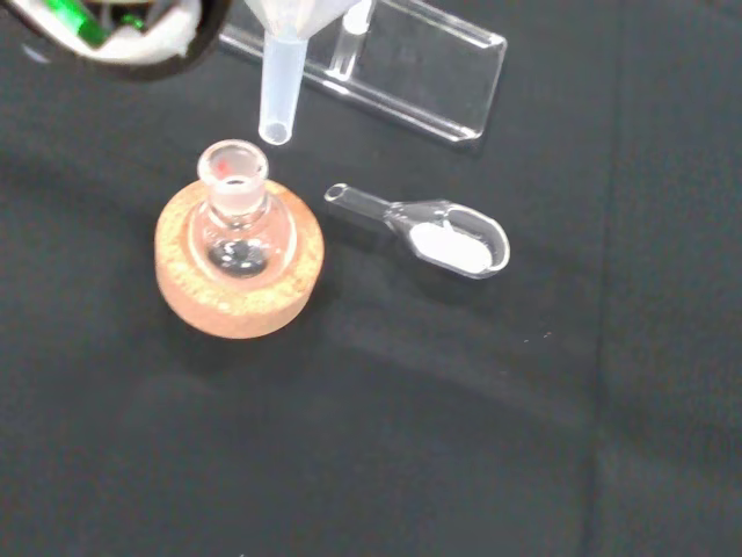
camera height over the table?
It's 32.5 centimeters up.
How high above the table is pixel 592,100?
Its height is 0.0 centimeters.
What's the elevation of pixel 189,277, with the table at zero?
Its height is 2.8 centimeters.
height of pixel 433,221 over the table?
It's 1.9 centimeters up.
